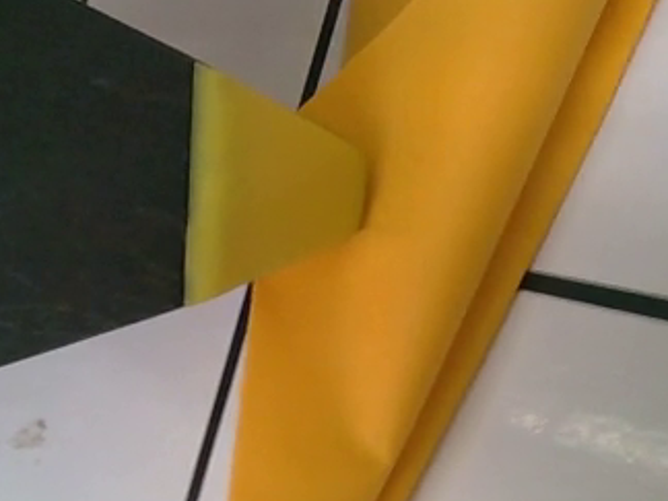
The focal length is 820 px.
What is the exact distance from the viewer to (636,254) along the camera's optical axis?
139mm

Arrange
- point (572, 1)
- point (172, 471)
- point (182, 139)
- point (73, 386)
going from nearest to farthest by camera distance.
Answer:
point (182, 139) → point (572, 1) → point (172, 471) → point (73, 386)

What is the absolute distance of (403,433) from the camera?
0.146 meters

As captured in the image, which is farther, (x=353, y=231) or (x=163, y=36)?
(x=163, y=36)

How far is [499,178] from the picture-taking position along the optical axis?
0.140 m

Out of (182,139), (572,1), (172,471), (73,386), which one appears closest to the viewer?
(182,139)

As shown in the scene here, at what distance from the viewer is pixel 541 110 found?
0.141 m

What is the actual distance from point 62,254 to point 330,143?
47mm

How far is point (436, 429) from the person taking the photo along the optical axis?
150 millimetres

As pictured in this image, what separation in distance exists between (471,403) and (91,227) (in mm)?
75

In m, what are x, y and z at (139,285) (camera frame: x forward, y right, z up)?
(0.120, -0.029, -0.005)

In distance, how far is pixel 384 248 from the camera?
14.7 centimetres

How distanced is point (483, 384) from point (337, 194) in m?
0.044

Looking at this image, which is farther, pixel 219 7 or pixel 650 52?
pixel 219 7

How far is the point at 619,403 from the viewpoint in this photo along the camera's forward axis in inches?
5.28

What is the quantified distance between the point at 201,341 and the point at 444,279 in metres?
0.073

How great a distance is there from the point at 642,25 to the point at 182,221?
8.8cm

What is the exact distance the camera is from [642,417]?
13.1 centimetres

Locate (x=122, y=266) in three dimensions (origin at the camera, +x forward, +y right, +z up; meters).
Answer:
(0.119, -0.031, -0.003)

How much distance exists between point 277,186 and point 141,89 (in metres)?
0.025

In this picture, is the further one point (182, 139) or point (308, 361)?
point (308, 361)

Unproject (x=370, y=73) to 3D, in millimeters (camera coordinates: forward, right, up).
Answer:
(155, 7, 33)

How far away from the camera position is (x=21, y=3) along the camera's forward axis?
4.42 inches
